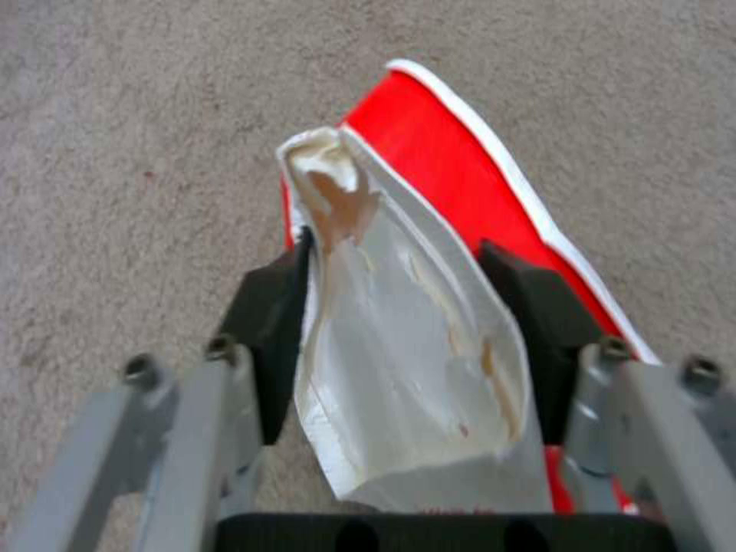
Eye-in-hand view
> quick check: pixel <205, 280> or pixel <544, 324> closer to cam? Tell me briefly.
Checking pixel <205, 280> against pixel <544, 324>, the one with less depth is pixel <544, 324>.
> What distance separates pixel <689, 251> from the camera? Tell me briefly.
In this image, the depth of pixel <689, 251> is roughly 5.7 inches.
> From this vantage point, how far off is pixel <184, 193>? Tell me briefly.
The distance between the lens and pixel <184, 193> is 6.3 inches.
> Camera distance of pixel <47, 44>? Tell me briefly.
Relative to the camera, pixel <47, 44> sits at a depth of 7.3 inches.
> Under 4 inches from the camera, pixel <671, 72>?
no
